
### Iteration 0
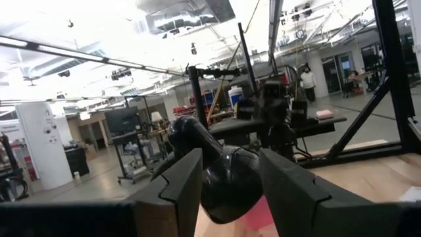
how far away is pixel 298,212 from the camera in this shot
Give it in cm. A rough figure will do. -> 7

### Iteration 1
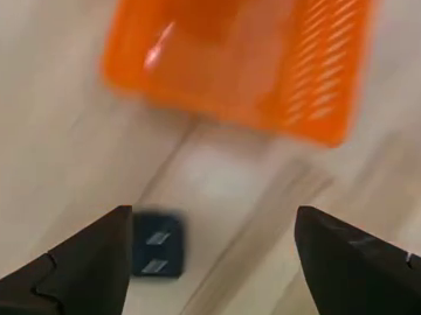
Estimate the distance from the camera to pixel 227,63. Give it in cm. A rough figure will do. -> 25

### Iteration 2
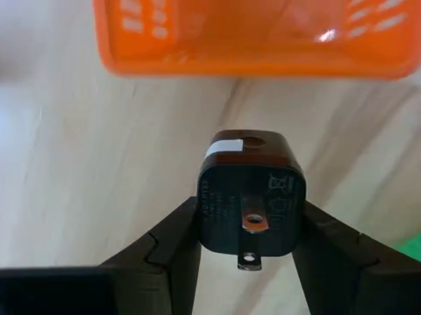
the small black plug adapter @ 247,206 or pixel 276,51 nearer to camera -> small black plug adapter @ 247,206

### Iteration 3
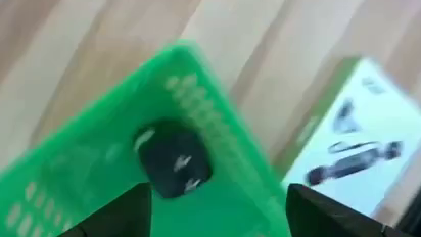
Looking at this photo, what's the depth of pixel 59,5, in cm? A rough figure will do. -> 19
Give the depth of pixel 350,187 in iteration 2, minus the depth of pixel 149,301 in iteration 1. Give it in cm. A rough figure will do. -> -5
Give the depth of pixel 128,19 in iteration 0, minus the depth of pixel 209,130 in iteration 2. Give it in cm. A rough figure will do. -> 333
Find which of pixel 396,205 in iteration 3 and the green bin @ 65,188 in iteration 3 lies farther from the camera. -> pixel 396,205 in iteration 3
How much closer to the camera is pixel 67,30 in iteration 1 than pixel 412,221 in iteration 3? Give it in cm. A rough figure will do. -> 5
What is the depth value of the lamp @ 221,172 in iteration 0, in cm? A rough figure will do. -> 31
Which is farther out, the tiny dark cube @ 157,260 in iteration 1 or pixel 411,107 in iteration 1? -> pixel 411,107 in iteration 1
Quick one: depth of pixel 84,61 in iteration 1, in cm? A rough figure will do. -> 23
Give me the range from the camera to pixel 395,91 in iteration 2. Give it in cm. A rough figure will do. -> 16
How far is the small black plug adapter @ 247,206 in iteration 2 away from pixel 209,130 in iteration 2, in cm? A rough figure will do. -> 11
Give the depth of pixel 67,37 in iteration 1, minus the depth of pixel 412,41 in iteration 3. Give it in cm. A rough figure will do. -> -5
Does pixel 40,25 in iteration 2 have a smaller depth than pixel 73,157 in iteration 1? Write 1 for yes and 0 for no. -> 1
